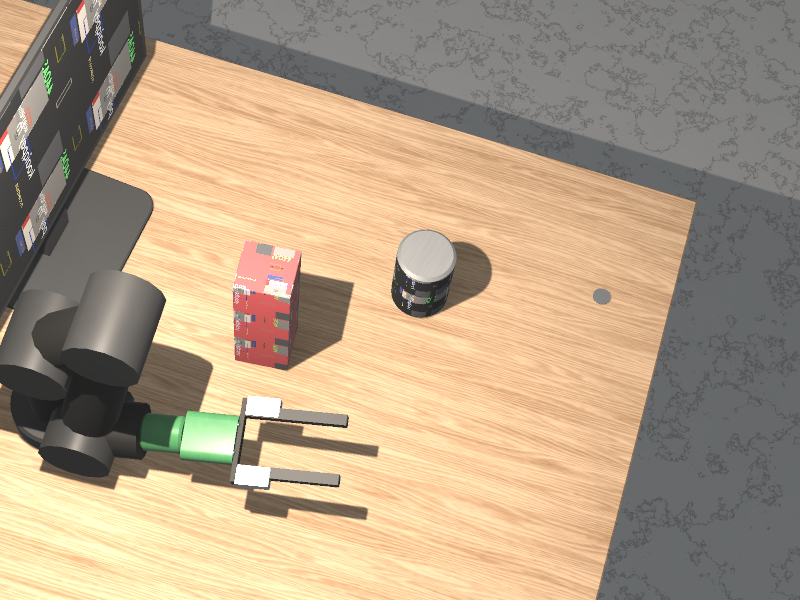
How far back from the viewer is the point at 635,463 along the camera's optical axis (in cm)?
299.0

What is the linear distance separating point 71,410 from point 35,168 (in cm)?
28.4

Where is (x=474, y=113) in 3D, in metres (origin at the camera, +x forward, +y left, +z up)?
(3.301, -0.152, 0.382)

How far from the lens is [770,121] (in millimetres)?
3350

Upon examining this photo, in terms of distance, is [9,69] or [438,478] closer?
[438,478]

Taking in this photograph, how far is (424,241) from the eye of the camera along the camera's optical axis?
2.007 m

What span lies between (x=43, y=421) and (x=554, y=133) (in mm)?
1621

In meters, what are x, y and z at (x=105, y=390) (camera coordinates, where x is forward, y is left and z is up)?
(1.775, 0.324, -0.100)

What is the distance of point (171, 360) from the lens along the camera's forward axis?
2.029 meters

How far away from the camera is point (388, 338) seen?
2066 mm

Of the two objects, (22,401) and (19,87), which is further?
(22,401)

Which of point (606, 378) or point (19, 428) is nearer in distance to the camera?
point (19, 428)

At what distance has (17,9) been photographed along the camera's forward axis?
7.361ft

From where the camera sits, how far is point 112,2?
6.279 ft

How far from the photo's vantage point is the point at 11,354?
1.766 m

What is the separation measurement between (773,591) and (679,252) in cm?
99.5

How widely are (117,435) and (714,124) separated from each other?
1.831m
